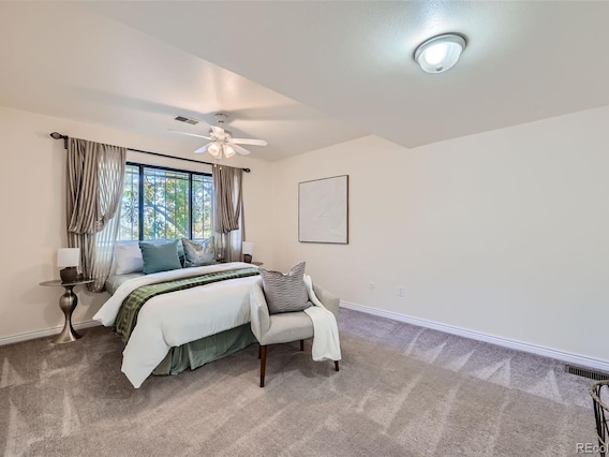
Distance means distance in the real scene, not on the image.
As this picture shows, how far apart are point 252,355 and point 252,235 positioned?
2.76 metres

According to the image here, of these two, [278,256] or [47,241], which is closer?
[47,241]

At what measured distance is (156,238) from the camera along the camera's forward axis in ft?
13.4

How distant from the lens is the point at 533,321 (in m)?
2.83

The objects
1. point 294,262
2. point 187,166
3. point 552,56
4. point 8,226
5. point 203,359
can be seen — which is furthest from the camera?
point 294,262

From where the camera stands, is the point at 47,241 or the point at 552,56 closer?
the point at 552,56

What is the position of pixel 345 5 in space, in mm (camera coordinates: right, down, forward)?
(199, -1077, 1365)

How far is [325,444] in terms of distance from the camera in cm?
165

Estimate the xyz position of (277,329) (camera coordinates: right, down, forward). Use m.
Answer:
(-0.22, 0.81, 2.26)

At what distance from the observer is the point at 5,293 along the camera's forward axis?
9.82 feet

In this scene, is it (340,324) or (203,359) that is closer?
(203,359)

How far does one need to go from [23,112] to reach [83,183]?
3.01ft

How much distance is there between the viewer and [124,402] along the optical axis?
198 centimetres

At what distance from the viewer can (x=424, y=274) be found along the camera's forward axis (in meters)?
3.54

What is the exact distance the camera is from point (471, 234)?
3184 millimetres

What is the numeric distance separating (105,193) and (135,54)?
211cm

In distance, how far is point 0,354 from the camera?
8.92ft

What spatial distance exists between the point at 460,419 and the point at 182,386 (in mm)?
2008

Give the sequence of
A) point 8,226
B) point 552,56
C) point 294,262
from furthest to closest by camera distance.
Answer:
point 294,262, point 8,226, point 552,56

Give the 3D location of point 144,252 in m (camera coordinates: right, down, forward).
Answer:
(-1.97, 0.30, 3.44)

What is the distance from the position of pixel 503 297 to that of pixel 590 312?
644 millimetres

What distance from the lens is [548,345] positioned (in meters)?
2.75

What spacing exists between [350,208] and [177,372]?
301cm
